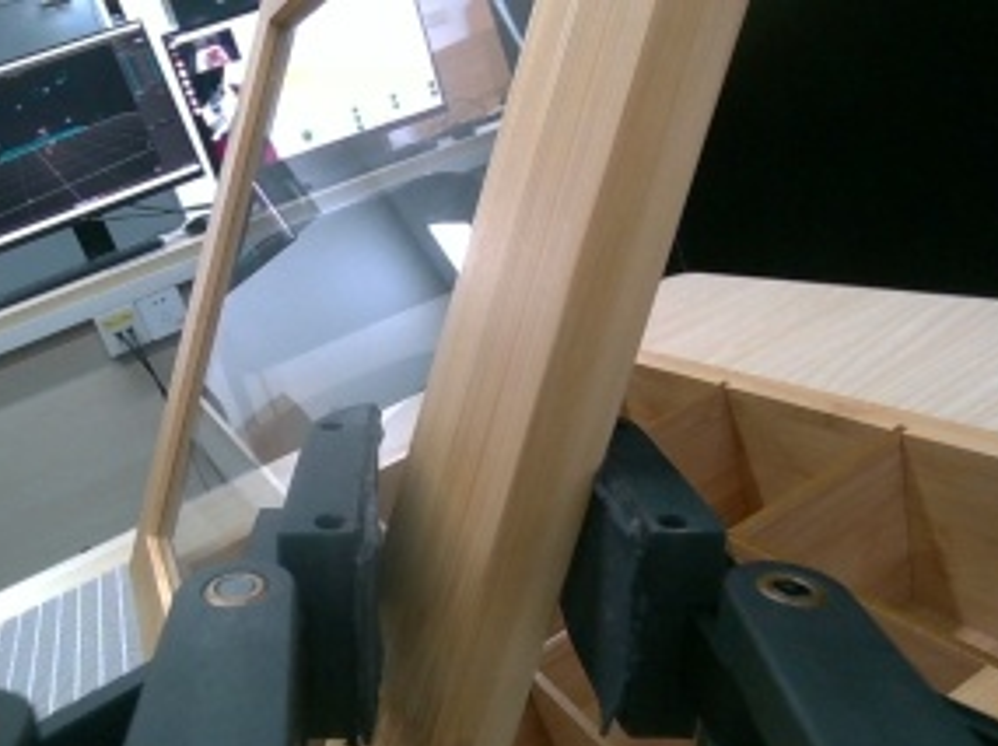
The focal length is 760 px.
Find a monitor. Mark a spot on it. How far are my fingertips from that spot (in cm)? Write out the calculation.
Where the fingertips would meet: pixel (461, 464), depth ~ 11.2 cm
Monitor: pixel (40, 141), depth ~ 179.0 cm
Forward = object depth - fingertip depth = 179.0 - 11.2 = 167.8 cm
Right of the fingertips ~ -83.8 cm
Down from the fingertips ~ -66.4 cm
Total distance = sqrt(forward**2 + right**2 + down**2) = sqrt(167.8**2 + (-83.8)**2 + (-66.4)**2) = 199.0 cm
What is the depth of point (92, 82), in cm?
180.0
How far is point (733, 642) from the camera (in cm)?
6.8
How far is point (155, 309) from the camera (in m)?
1.548
